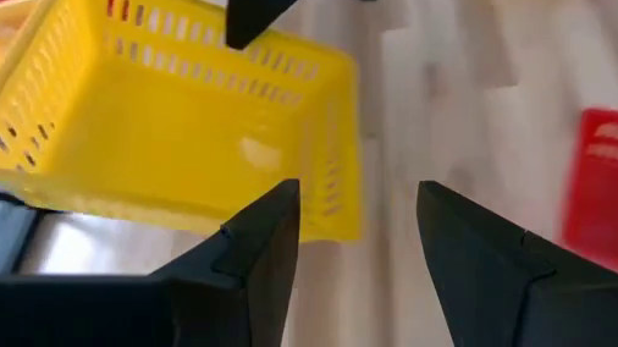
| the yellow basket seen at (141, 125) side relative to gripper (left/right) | Left |
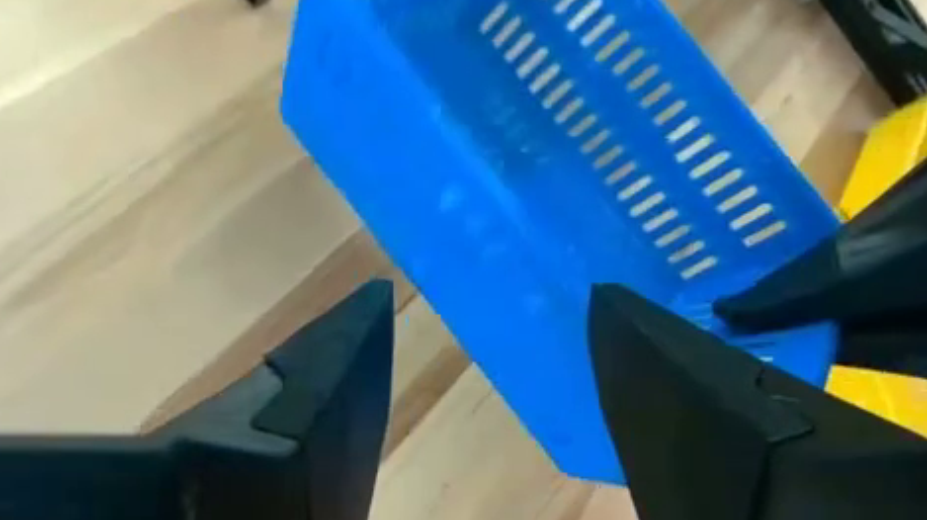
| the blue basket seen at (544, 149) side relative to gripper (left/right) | Right |
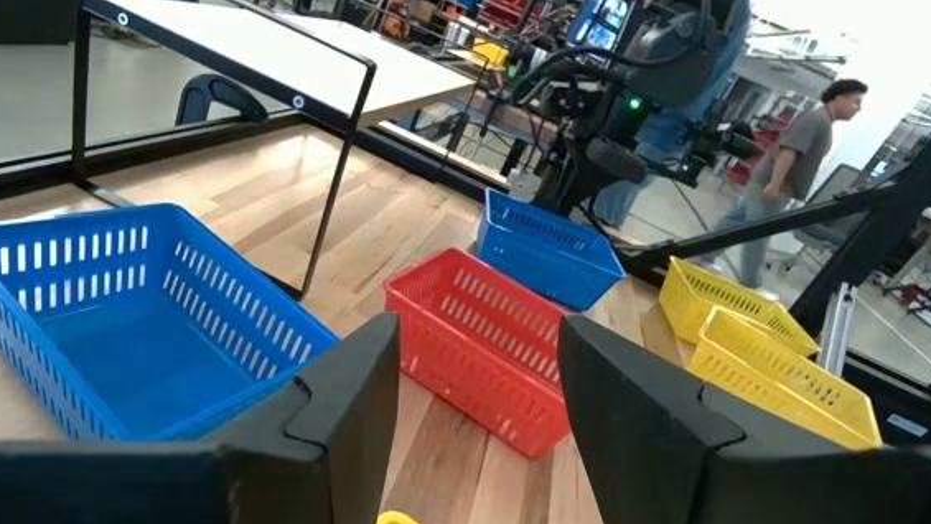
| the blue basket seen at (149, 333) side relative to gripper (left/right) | Left |
